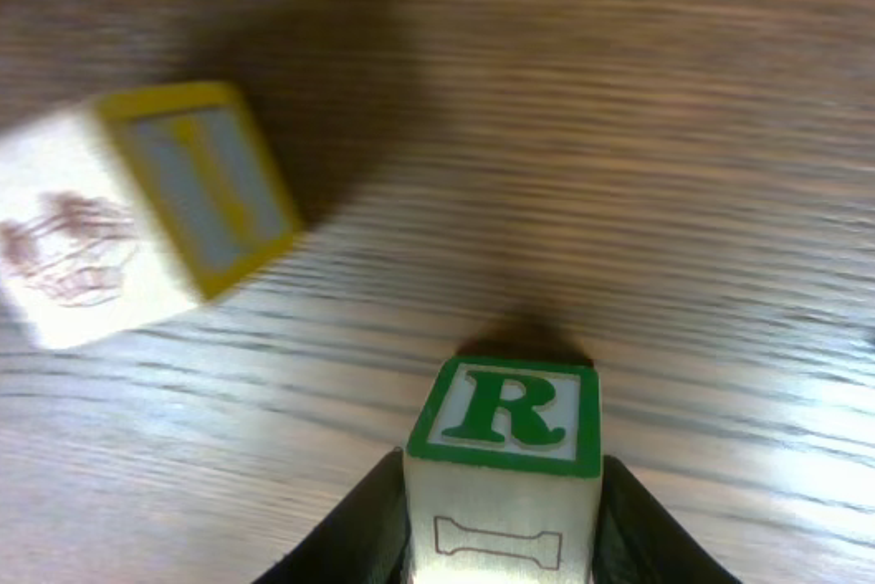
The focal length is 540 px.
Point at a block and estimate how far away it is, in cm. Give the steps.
Location: (134, 210)
Endpoints: (87, 101), (167, 316)
Apparent size = sqrt((167 - 87)**2 + (316 - 101)**2) = 229 px
Physical size ~ 2.9 cm
Distance = focal length * physical size / apparent size = 540 * 2.9 / 229 = 6.8 cm
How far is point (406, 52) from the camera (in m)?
0.08
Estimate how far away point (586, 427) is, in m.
0.09
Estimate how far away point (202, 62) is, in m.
0.09
